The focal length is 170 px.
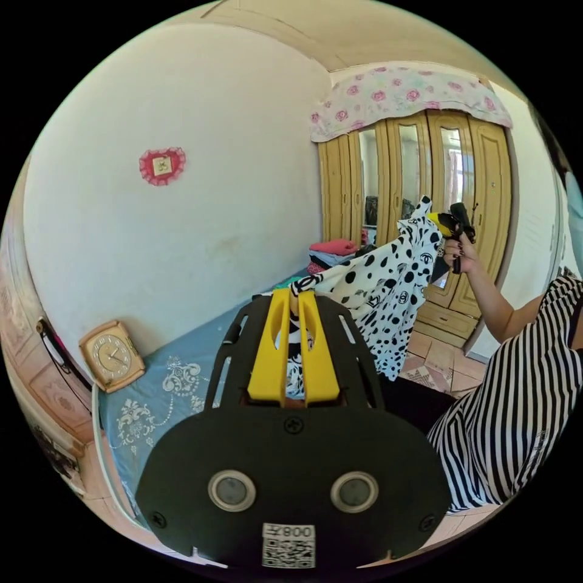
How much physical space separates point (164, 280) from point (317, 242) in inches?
73.81

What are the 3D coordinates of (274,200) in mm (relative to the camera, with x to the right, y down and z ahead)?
(-198, -957, 1530)

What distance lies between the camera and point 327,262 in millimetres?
1689

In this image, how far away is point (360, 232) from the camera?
6.009ft

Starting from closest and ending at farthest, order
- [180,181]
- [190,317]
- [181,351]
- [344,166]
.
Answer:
[180,181] < [181,351] < [190,317] < [344,166]

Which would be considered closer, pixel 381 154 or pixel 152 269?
pixel 152 269

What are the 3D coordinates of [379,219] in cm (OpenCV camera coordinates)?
(94.0, -84.7, 162.8)

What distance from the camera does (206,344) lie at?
114.0 centimetres

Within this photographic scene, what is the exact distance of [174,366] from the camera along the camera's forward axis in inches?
37.36

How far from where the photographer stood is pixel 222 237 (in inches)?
49.78

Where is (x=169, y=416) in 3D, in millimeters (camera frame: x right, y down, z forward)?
(-696, 667, 645)

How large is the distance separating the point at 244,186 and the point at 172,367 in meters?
1.520

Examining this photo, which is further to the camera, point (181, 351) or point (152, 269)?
point (181, 351)

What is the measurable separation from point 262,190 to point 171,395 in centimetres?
175.7

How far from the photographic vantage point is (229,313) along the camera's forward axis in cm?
145.9

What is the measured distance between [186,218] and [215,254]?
0.371 meters

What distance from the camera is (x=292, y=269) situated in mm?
2016

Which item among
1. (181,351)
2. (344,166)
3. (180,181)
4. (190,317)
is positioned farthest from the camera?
(344,166)

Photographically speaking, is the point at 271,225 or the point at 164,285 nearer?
the point at 164,285

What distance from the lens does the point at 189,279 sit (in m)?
1.158

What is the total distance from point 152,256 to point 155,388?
2.889ft

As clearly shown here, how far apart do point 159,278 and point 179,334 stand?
493 millimetres

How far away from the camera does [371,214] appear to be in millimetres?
1676
